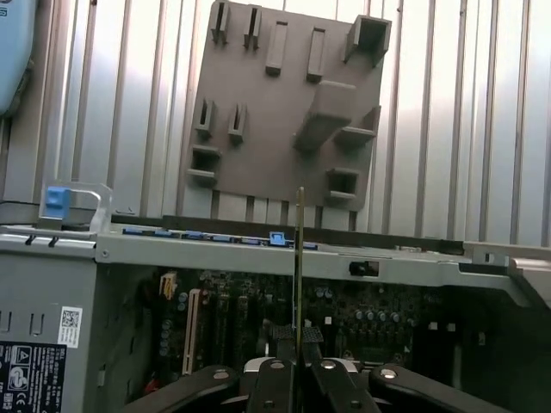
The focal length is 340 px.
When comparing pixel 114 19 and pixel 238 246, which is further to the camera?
pixel 114 19

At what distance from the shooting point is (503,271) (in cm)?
24.5

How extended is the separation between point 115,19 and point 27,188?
217mm

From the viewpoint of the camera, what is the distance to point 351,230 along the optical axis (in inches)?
15.56

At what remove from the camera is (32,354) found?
21.4cm

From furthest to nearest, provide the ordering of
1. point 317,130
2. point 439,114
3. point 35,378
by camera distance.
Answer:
point 439,114 → point 317,130 → point 35,378

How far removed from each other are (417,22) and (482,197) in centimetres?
22.6

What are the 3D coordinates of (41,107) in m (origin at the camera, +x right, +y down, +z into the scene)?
(-0.261, -0.117, 0.379)

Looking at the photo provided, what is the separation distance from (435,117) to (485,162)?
8.2 cm

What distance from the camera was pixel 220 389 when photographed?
9.9 cm

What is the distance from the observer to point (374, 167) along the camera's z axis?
0.399 metres

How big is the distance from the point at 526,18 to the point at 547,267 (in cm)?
35.3

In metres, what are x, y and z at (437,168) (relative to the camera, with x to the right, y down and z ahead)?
(0.195, -0.052, 0.404)

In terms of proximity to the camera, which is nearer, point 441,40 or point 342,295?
point 342,295

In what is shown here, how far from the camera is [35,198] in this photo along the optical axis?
37.4 cm

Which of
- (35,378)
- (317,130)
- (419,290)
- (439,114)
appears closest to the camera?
(35,378)

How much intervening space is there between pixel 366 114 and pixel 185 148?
0.212 m

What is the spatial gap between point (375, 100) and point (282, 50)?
0.121 m

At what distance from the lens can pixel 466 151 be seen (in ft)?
1.335

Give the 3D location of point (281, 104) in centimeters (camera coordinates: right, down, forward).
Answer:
(0.8, -12.2, 38.9)

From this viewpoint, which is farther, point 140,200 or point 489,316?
point 140,200

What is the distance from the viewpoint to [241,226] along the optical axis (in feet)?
1.223

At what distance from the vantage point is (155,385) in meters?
0.330
